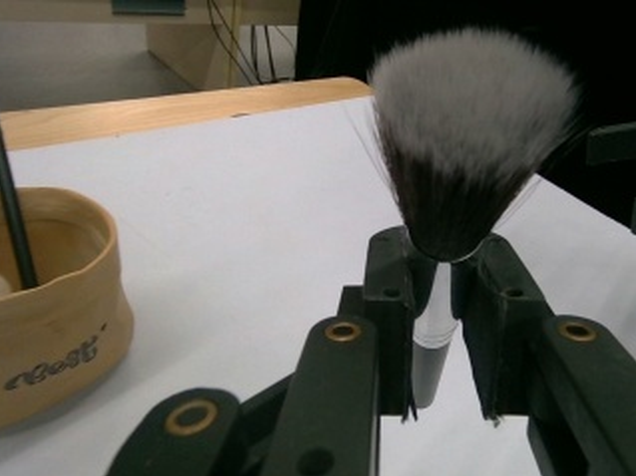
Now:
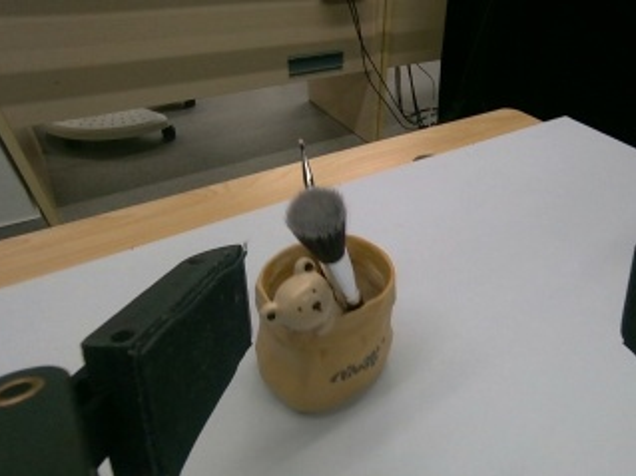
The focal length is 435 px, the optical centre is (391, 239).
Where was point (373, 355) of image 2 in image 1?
[87, 348]
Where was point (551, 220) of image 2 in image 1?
[368, 192]
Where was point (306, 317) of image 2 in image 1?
out of view
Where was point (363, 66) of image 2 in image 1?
[210, 18]
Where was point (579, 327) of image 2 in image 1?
hidden
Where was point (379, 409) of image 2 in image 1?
[102, 416]
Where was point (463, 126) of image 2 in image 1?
[296, 89]
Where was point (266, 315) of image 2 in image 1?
out of view
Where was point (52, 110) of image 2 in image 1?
out of view
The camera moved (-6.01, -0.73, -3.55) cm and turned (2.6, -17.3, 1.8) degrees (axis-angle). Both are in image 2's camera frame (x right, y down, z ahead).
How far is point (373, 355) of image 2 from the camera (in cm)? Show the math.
Same point in image 1: (87, 348)
Lens distortion: small
Corrected for the turn = (87, 348) rotated by (-2.6, 17.3, -1.8) degrees = (254, 359)
Parallax in x = 254 − 373 = -119 px
Pixels from centre = 254 − 391 = -137 px
Depth = (focal length × move right − pixels from centre × move ahead) ÷ parallax = (435 × (-6.01) − (-137) × (-3.55)) ÷ (-119) = (-2614.35 − 486.35) ÷ (-119) = -3100.7 ÷ (-119) = 26.1 cm
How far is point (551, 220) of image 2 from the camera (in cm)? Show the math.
Same point in image 1: (368, 192)
Lens distortion: small
Corrected for the turn = (368, 192) rotated by (-2.6, 17.3, -1.8) degrees = (500, 210)
Parallax in x = 500 − 551 = -51 px
Pixels from centre = 500 − 391 = 109 px
Depth = (focal length × move right − pixels from centre × move ahead) ÷ parallax = (435 × (-6.01) − 109 × (-3.55)) ÷ (-51) = (-2614.35 − (-386.95)) ÷ (-51) = -2227.4 ÷ (-51) = 43.7 cm
